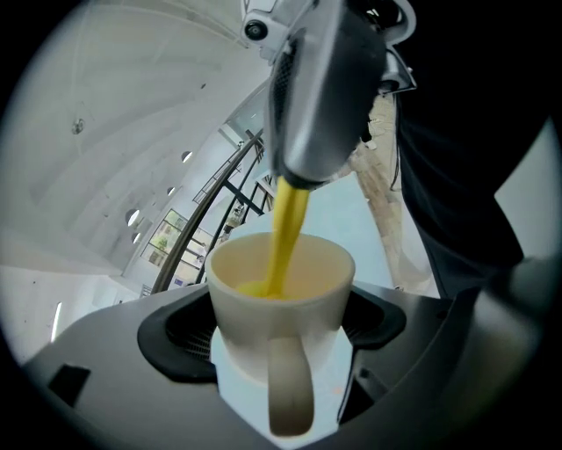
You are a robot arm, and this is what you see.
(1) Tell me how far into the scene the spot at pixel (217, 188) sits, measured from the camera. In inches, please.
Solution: ~42.3 inches.
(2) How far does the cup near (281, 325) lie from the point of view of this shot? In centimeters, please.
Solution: ~6.5 centimeters.
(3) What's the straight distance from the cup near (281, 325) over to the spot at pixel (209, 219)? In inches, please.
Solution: ~289.3 inches.
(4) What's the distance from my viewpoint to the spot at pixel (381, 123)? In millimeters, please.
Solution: ~1775 millimeters.
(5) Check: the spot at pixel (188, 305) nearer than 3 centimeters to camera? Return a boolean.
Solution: False
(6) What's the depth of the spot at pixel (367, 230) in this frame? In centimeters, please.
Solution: ~31.5 centimeters.
